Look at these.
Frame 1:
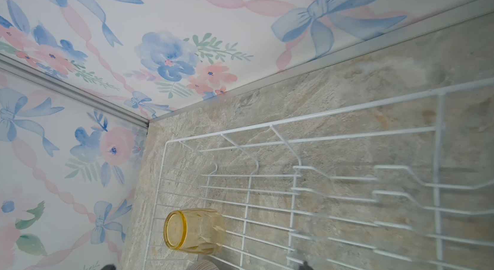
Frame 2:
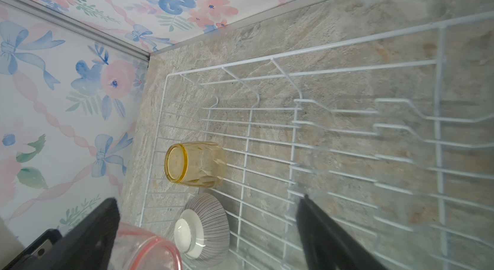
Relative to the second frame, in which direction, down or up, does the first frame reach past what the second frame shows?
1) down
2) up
2
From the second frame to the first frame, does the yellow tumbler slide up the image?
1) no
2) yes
1
